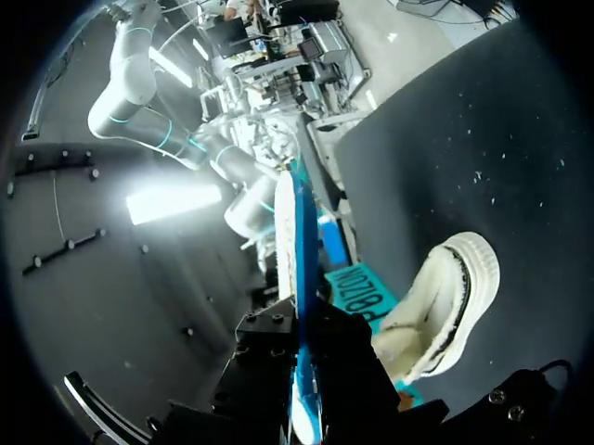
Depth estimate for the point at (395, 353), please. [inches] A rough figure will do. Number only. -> 8
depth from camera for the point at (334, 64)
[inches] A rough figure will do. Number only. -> 59
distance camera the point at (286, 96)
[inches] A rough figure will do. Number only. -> 123
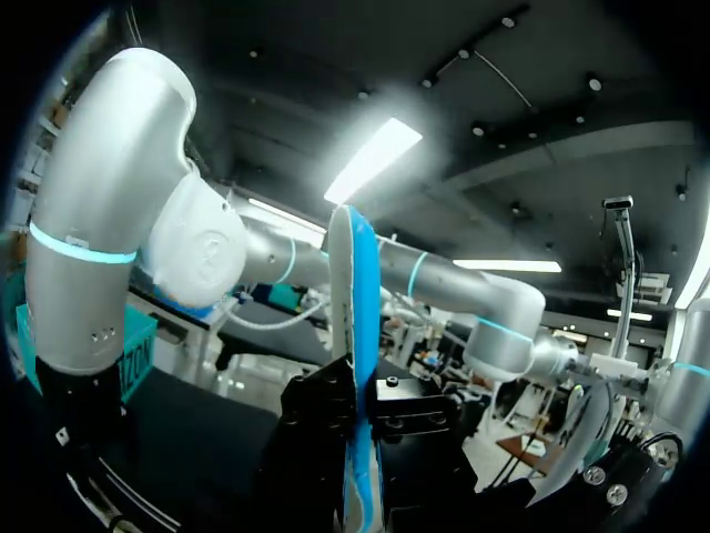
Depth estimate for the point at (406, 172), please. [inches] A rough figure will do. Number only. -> 108
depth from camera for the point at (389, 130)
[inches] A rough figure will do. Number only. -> 67
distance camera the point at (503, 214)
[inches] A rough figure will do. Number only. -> 107
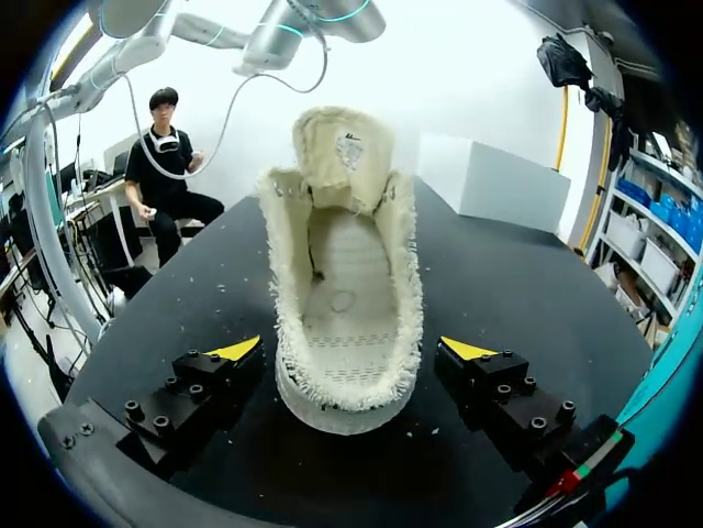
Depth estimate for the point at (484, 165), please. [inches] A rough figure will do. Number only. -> 13
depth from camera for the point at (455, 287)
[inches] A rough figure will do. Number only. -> 8
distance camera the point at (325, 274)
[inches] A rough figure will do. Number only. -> 8
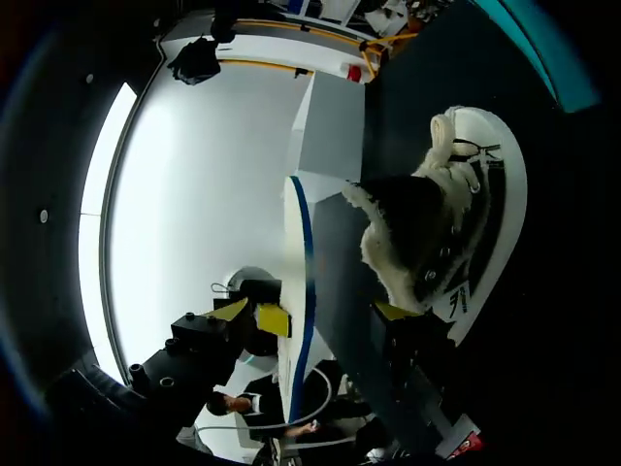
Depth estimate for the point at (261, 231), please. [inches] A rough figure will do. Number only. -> 61
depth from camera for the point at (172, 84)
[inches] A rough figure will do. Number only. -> 53
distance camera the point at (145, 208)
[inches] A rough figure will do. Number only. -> 52
